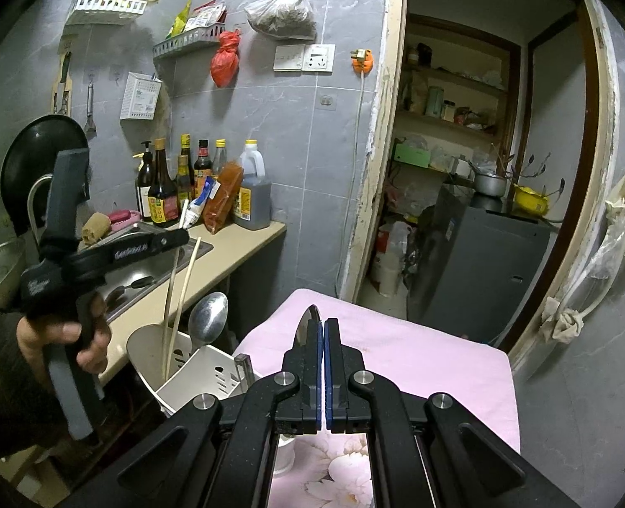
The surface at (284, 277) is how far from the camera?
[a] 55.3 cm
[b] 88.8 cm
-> b
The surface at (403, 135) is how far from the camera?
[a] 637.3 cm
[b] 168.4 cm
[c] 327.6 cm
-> b
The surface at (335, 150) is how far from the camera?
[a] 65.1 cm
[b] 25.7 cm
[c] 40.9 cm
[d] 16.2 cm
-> a
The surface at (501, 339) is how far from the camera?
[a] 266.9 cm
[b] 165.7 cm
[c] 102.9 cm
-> c
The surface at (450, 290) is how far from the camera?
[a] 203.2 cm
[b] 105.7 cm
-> b
